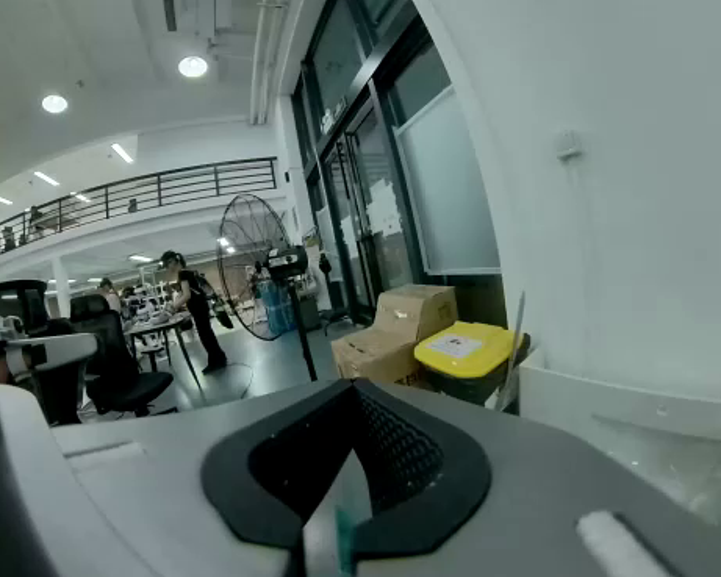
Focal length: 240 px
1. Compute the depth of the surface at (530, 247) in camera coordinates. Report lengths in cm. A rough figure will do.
Roughly 78cm.
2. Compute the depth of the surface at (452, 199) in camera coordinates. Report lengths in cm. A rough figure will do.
Roughly 143cm.
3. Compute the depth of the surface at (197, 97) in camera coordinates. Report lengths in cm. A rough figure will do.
Roughly 315cm.
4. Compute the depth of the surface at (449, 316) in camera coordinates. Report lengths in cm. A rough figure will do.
Roughly 137cm.
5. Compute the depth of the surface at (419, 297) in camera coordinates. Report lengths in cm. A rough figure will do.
Roughly 134cm.
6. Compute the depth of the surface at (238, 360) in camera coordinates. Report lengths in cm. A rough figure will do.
Roughly 269cm.
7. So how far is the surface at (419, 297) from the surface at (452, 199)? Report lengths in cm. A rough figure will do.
Roughly 70cm.
